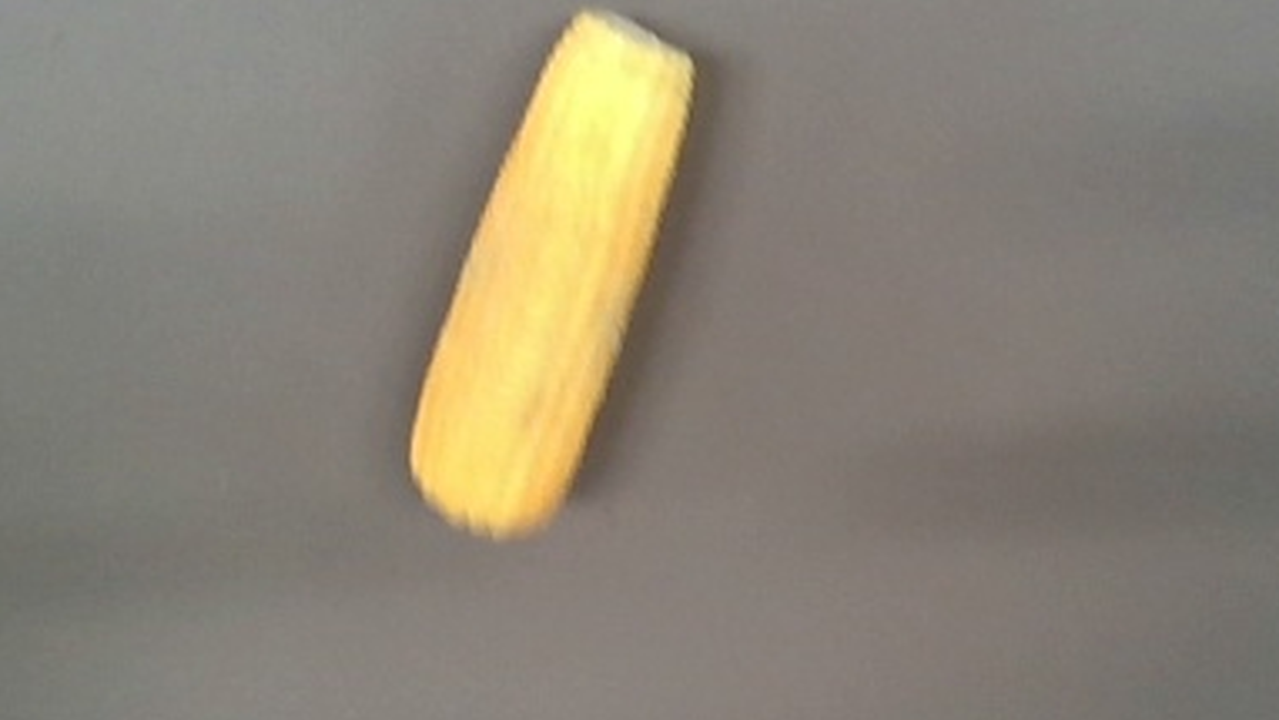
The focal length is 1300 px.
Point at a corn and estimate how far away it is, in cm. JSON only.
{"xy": [564, 239], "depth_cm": 36.5}
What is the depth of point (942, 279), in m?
0.404
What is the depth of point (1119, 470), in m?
0.424
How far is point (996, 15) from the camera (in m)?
0.373
